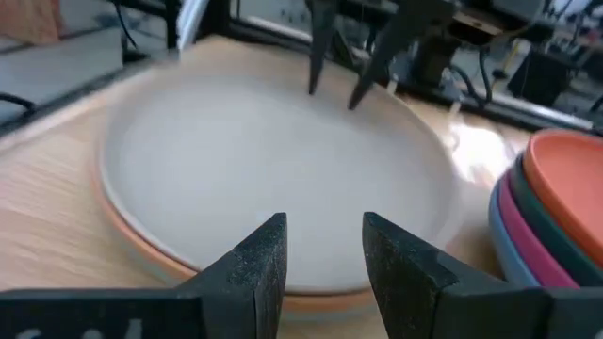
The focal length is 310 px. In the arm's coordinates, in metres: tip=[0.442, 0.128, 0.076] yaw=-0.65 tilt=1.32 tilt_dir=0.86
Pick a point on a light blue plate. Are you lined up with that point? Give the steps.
Light blue plate: at (520, 277)
Going straight down, the gripper lands at: (303, 284)
Offset right in the picture ≈ 0.092 m
Offset up in the picture ≈ 0.002 m
Picture right, in the arm's axes = (cos(yaw), sin(yaw)) = (cos(-0.65), sin(-0.65)) = (0.796, -0.605)
Picture up, in the arm's axes = (-sin(yaw), cos(yaw)) = (0.605, 0.796)
Move = offset right × picture right + offset up × picture up = 0.092 × (0.796, -0.605) + 0.002 × (0.605, 0.796) = (0.074, -0.054) m
Goal = tip + move = (0.442, 0.128) + (0.074, -0.054) = (0.516, 0.074) m
Distance to move = √(0.074² + (-0.054)²) = 0.092 m
Lined up (within 0.02 m)? 0.092 ≥ 0.02, so no
